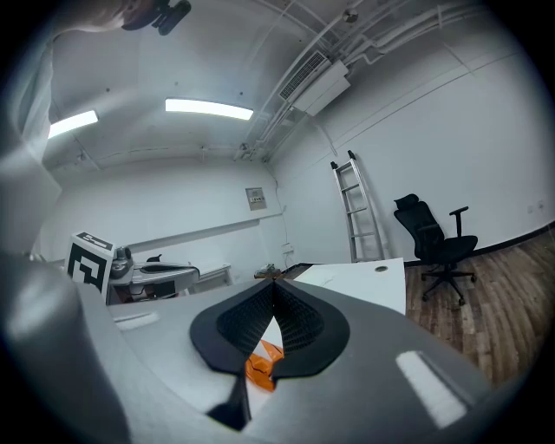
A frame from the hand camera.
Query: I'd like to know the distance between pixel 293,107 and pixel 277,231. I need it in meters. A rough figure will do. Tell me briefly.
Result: About 2.4 m apart.
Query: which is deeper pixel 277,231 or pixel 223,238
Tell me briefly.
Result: Farther: pixel 277,231
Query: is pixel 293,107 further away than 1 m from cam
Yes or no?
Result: yes
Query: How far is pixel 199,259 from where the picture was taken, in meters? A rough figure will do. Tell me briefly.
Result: About 2.0 m from the camera.
